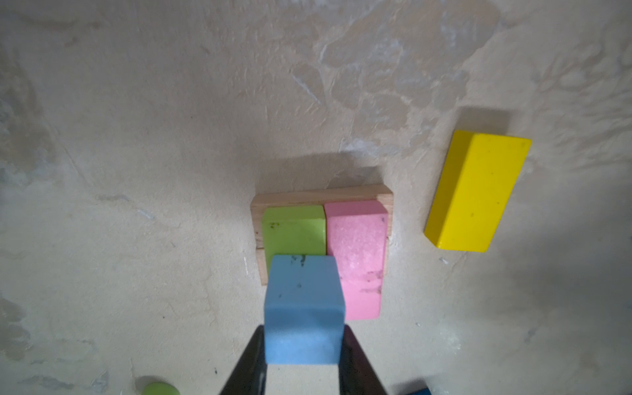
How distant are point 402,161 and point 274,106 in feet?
0.248

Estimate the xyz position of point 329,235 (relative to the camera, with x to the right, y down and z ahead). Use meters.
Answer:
(0.012, 0.020, 0.104)

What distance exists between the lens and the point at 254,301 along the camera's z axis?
154 millimetres

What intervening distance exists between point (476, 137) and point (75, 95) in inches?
7.80

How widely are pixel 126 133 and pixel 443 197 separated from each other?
175 mm

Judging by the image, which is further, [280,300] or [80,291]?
[80,291]

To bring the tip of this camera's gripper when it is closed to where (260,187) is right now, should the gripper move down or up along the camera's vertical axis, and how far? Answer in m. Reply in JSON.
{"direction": "up", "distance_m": 0.053}

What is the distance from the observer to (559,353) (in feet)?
0.578

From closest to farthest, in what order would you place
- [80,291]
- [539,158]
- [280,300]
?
[280,300]
[539,158]
[80,291]

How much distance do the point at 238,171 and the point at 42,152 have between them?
4.12 inches

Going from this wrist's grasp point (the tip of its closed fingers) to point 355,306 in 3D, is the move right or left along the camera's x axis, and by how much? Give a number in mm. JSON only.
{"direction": "right", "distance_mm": 29}

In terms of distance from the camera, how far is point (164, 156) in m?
0.120

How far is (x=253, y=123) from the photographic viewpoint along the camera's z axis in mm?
116

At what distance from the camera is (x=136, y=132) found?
11.6 cm

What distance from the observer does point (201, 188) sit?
0.127 metres

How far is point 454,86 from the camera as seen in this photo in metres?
0.112

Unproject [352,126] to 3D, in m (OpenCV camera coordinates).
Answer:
(0.026, -0.032, 0.117)

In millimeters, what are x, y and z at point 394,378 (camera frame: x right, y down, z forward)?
(75, 145, 183)

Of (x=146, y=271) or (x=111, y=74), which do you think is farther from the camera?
(x=146, y=271)

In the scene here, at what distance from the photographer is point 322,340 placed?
8.1 centimetres

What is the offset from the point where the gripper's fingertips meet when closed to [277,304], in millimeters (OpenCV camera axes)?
(-8, -13, -15)

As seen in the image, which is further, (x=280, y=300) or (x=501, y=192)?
(x=501, y=192)

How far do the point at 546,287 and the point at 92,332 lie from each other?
12.83 inches

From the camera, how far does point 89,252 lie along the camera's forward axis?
0.457 ft

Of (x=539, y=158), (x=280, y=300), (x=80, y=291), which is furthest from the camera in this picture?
(x=80, y=291)

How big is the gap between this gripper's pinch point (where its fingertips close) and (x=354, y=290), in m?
0.034

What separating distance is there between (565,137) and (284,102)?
0.154 m
